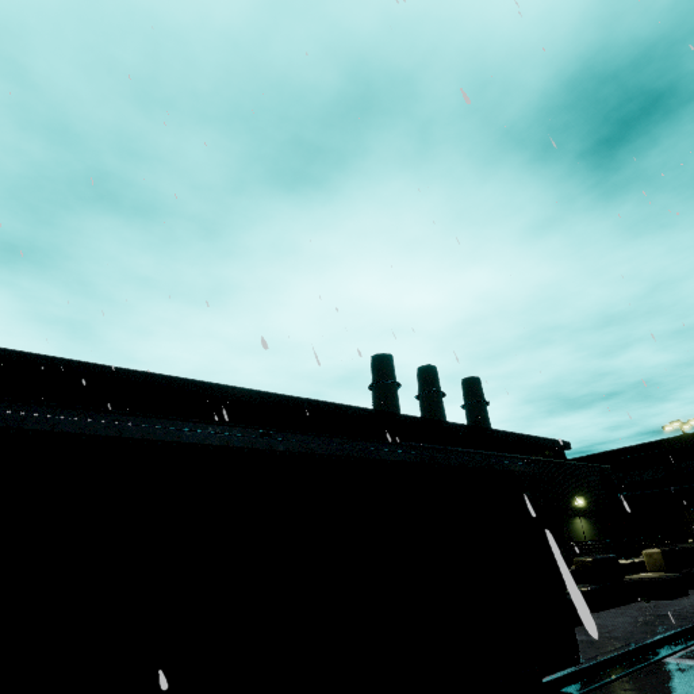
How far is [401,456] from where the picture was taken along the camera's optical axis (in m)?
5.69

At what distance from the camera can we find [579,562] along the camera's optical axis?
1812 cm

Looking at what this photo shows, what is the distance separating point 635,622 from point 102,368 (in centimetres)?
2218

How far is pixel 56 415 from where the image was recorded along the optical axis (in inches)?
149

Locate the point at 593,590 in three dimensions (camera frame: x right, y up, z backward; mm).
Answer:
(9630, -9599, -16789)

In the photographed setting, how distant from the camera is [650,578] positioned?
60.9ft

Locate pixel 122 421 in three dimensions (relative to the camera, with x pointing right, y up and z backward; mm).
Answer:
(-2041, -686, -4043)

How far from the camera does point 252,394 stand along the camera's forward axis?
22870mm

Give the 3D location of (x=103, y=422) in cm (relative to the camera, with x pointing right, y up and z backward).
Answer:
(-213, -67, -391)

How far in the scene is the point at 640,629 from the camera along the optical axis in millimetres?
12796

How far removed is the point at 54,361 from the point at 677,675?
22.2 metres

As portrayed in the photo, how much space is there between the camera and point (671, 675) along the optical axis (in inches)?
368

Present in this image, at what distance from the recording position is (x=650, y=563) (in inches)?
842

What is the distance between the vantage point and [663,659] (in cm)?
1057
